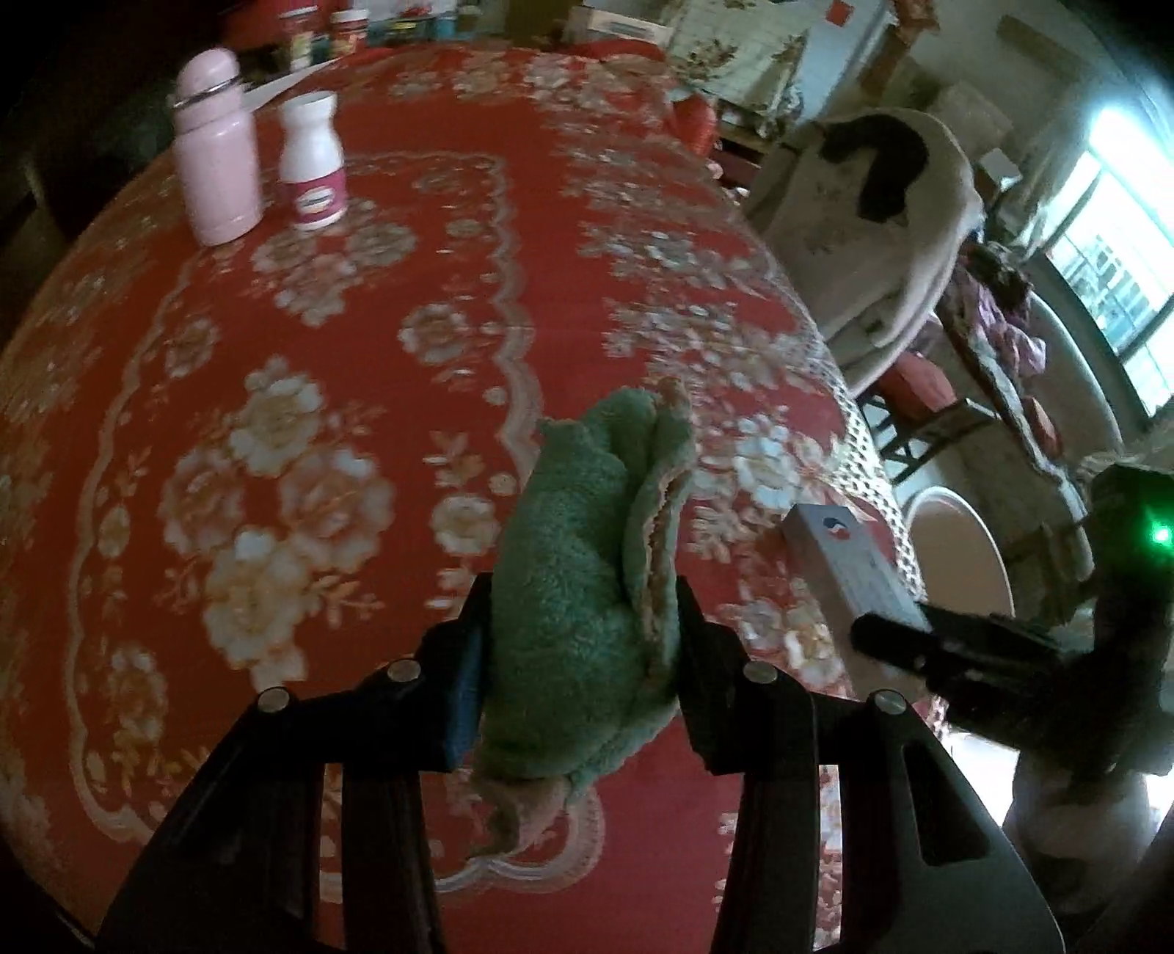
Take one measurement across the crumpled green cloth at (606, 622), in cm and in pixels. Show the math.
Physical span ~ 4.2 cm
Endpoints: (491, 611), (679, 629)
Span in the image = sqrt((679 - 491)**2 + (629 - 611)**2) = 189 px
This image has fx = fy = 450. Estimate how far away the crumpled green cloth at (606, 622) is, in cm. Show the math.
Depth = focal length * physical span / span in the image = 450 * 4.2 / 189 = 10.0 cm
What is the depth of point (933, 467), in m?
1.598
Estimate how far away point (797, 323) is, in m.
0.346
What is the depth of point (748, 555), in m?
0.223
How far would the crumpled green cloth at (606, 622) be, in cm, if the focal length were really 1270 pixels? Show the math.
Depth = focal length * physical span / span in the image = 1270 * 4.2 / 189 = 28.2 cm
